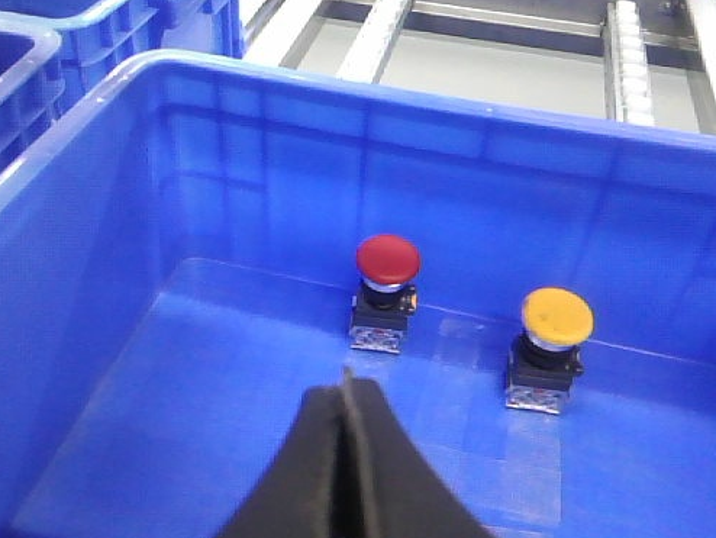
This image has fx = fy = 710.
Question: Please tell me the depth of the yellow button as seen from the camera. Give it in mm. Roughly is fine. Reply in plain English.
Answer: Measured from the camera, the yellow button is 403 mm away.

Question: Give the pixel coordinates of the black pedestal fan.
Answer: I can't answer that: there isn't a black pedestal fan in the photo.

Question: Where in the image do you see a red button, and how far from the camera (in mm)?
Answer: (x=387, y=260), 426 mm

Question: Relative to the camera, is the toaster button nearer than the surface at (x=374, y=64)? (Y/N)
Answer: I don't see any toaster button in this image.

